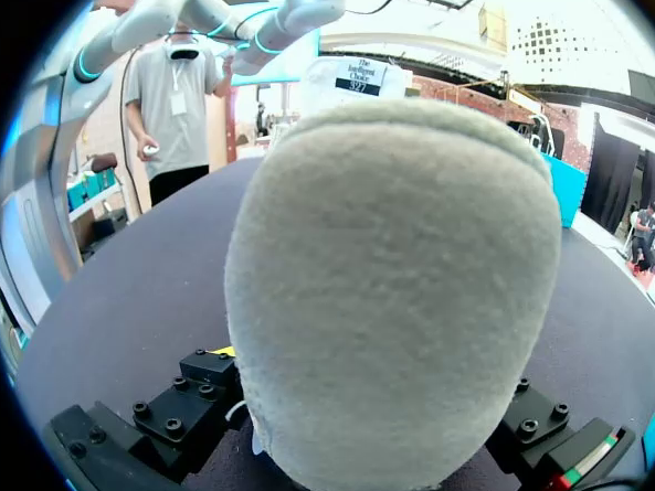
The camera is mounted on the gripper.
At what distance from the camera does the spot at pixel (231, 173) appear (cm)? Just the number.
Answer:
59.4
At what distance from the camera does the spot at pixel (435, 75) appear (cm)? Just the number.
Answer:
448.8
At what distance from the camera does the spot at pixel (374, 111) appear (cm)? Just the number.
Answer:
4.0
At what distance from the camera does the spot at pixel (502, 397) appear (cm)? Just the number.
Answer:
3.2
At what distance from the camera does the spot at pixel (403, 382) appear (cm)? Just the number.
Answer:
3.5
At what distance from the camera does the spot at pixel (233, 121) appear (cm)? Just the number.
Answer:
389.1
